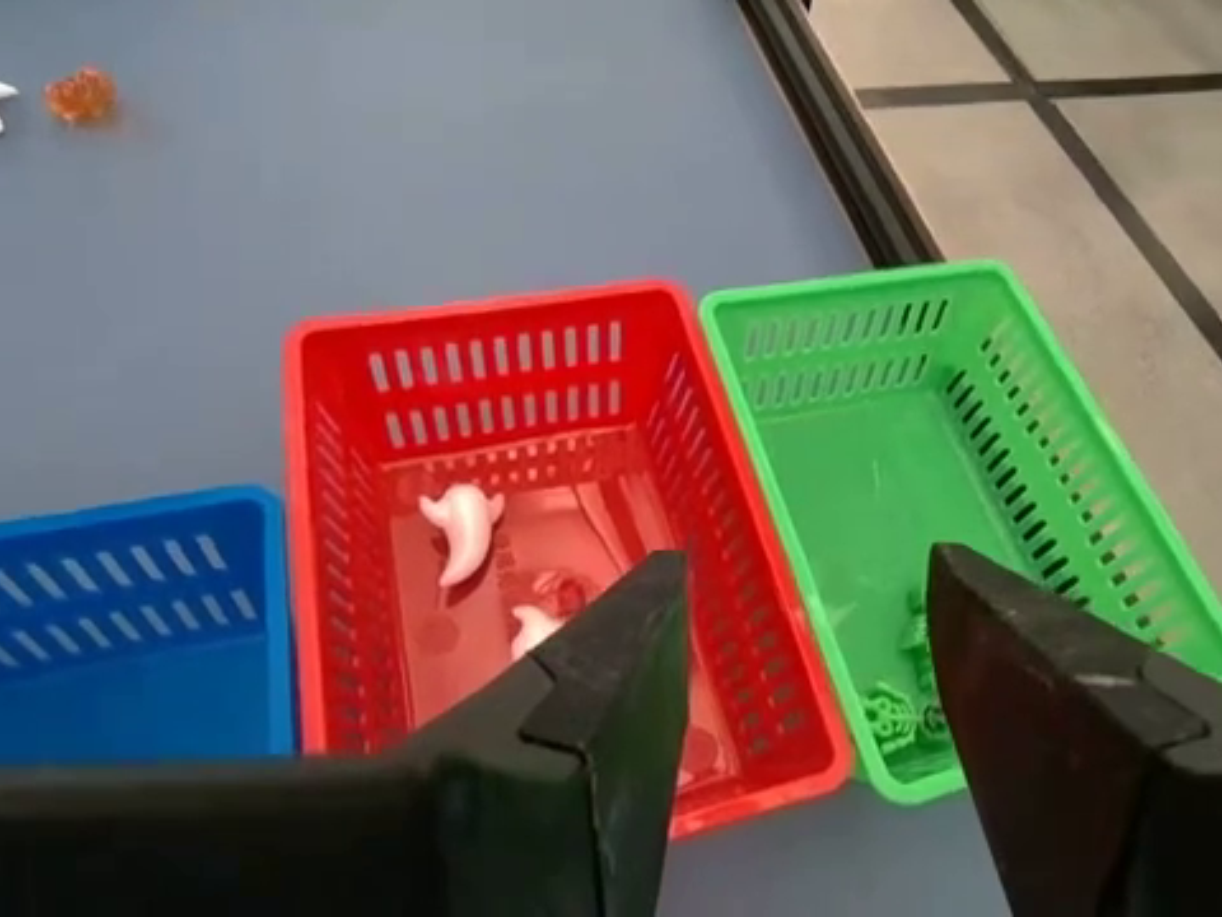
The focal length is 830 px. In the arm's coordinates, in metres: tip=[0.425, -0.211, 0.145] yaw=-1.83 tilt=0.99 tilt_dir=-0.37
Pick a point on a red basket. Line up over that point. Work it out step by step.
Red basket: at (332, 357)
Spot straight below the gripper: (701, 784)
Gap right in the image: about -0.106 m
Gap up in the image: about 0.108 m
Image right, in the arm's axes = (cos(yaw), sin(yaw)) = (cos(-1.83), sin(-1.83)) = (-0.256, -0.967)
Image up, in the arm's axes = (-sin(yaw), cos(yaw)) = (0.967, -0.256)
Move = gap right * image right + gap up * image up = -0.106 * (-0.256, -0.967) + 0.108 * (0.967, -0.256) = (0.132, 0.075) m
New position = tip + move = (0.425, -0.211) + (0.132, 0.075) = (0.557, -0.136) m
Distance to move = sqrt(0.132^2 + 0.075^2) = 0.152 m
Already lined up (within 0.02 m)? 0.152 >= 0.02, so no
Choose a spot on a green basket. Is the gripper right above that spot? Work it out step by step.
Green basket: at (1136, 510)
Spot straight below the gripper: (701, 784)
Gap right in the image: about 0.127 m
Gap up in the image: about 0.080 m
Image right, in the arm's axes = (cos(yaw), sin(yaw)) = (cos(-1.83), sin(-1.83)) = (-0.256, -0.967)
Image up, in the arm's axes = (-sin(yaw), cos(yaw)) = (0.967, -0.256)
Move = gap right * image right + gap up * image up = 0.127 * (-0.256, -0.967) + 0.080 * (0.967, -0.256) = (0.045, -0.143) m
New position = tip + move = (0.425, -0.211) + (0.045, -0.143) = (0.470, -0.354) m
Distance to move = sqrt(0.045^2 + (-0.143)^2) = 0.150 m
Lined up (within 0.02 m)? 0.150 >= 0.02, so no
